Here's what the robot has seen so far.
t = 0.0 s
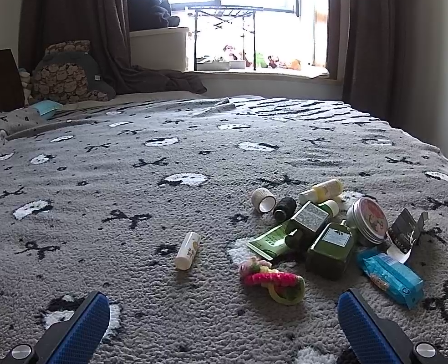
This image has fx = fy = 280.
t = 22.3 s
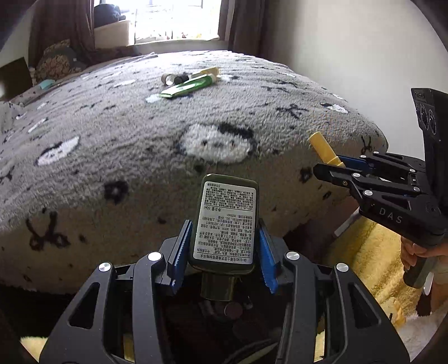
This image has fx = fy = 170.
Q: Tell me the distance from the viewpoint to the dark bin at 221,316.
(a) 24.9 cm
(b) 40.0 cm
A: b
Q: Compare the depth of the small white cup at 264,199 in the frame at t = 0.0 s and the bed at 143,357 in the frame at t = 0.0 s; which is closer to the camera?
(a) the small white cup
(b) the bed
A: b
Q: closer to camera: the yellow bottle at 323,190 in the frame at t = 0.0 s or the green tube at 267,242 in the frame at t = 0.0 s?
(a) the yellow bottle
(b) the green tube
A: b
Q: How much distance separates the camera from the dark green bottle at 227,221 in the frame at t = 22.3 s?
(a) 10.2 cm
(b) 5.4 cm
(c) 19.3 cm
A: a
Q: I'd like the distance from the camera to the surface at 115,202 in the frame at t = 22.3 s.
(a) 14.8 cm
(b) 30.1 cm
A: a
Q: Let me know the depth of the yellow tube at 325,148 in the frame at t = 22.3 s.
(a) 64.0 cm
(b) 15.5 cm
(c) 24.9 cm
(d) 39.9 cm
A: b
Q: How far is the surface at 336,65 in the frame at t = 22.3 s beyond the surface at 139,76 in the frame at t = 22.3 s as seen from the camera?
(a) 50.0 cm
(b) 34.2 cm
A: a
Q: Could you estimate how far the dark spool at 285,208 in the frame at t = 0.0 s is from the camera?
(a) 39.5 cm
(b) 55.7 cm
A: a
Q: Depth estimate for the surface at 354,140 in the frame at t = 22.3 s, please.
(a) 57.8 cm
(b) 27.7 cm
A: b
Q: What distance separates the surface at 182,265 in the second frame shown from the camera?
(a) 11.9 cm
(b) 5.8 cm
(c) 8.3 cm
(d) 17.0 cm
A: c
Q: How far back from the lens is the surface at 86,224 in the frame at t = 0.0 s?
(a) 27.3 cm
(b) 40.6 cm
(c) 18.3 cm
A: b
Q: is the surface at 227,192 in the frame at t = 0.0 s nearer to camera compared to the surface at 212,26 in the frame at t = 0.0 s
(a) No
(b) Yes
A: b
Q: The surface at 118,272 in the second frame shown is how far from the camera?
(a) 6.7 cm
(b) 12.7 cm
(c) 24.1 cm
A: a
